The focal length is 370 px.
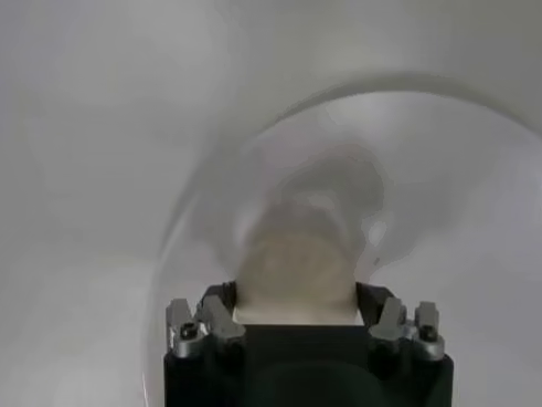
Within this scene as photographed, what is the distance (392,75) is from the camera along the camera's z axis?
248mm

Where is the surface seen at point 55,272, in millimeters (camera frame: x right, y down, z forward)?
(-139, 45, 238)

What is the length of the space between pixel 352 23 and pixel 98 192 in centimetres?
20.3

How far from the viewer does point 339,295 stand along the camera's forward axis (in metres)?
0.229

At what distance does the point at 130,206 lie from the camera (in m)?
0.241

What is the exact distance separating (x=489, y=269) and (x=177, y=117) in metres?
0.234

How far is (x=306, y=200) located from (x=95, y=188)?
138 mm

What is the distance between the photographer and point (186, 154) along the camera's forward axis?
0.796 feet

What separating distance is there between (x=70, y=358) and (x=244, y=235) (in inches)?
5.49

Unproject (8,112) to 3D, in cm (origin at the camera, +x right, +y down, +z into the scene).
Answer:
(-16.9, -5.9, 23.9)

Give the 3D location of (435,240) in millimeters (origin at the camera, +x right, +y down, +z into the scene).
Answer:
(111, 25, 243)

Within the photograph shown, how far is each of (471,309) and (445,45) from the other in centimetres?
18.1

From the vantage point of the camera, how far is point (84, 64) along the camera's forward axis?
24.1 cm

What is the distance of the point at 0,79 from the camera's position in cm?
23.9

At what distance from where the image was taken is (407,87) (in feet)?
0.815

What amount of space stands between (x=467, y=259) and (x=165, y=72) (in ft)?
0.781

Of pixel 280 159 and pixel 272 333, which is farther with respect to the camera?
pixel 280 159

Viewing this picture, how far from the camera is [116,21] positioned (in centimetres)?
24.2

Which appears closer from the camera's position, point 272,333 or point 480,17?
point 272,333

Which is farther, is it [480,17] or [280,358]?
[480,17]

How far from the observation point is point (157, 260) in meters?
0.241
